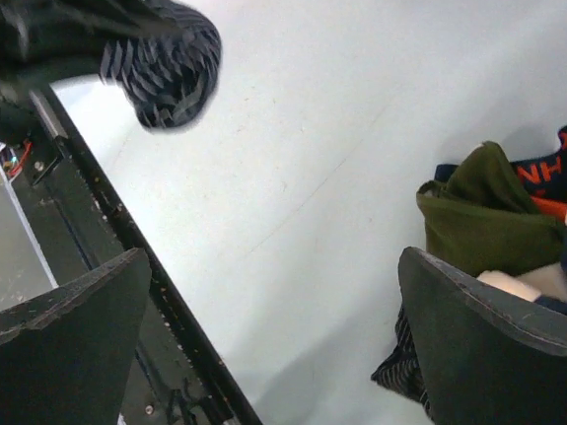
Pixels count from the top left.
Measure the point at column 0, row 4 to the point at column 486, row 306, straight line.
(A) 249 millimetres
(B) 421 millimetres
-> (A)
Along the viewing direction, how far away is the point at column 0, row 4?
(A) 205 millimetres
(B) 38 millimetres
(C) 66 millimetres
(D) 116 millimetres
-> (A)
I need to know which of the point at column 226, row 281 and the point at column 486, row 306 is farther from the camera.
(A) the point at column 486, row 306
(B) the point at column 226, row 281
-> (B)
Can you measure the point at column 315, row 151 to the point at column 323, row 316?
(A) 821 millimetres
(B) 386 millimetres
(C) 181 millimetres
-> (C)
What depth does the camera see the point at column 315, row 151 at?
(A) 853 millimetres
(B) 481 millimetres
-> (B)
